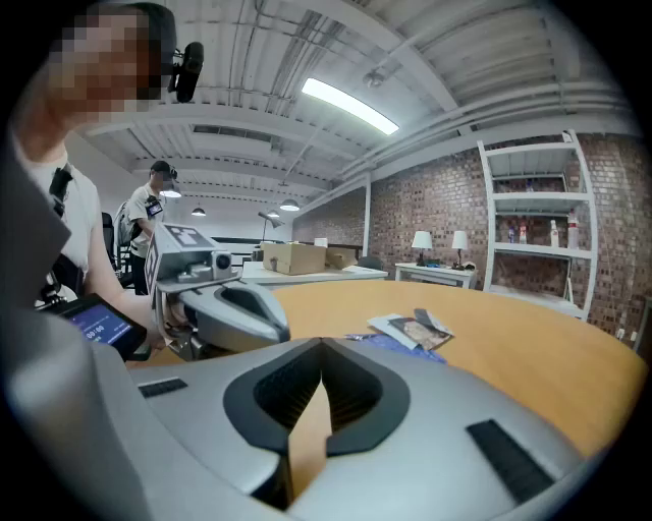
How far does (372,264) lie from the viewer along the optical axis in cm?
221.7

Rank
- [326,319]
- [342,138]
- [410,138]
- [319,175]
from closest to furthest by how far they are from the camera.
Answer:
[326,319] < [410,138] < [342,138] < [319,175]

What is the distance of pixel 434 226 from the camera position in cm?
181.2

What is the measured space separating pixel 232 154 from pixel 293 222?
319.9 cm

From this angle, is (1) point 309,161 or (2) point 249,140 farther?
(1) point 309,161

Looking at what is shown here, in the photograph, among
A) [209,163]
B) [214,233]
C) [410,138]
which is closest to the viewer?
[410,138]

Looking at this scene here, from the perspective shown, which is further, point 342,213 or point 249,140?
point 342,213

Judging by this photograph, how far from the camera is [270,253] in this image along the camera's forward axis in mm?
692

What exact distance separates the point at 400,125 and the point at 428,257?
1984 millimetres

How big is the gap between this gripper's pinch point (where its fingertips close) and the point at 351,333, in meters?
0.165

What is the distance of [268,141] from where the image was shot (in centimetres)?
206.5

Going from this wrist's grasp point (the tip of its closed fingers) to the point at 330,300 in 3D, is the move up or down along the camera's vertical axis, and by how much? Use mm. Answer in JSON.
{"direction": "down", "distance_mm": 64}

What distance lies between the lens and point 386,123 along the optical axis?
1289mm

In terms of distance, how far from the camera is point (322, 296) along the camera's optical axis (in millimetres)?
425

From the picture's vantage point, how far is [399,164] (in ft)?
7.259

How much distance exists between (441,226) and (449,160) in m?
0.924

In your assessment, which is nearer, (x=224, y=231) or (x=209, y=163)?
(x=209, y=163)

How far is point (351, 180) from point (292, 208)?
148.3cm

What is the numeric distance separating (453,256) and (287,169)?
3.784 m

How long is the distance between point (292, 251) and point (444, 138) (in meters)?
2.592

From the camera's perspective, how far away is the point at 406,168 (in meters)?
2.103

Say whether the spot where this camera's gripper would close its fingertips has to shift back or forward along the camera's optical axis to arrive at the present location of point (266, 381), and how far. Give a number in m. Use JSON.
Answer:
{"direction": "back", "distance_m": 0.045}

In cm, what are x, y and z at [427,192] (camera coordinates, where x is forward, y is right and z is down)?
(186.5, 146.6, -91.9)

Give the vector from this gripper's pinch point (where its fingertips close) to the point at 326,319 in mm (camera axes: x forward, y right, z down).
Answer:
(184, 10, 70)

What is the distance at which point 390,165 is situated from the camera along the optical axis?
2.381 metres

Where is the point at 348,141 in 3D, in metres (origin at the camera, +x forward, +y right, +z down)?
(2.309, 0.422, -2.022)

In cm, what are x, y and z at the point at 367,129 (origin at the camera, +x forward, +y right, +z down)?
(195.8, 66.6, -200.3)
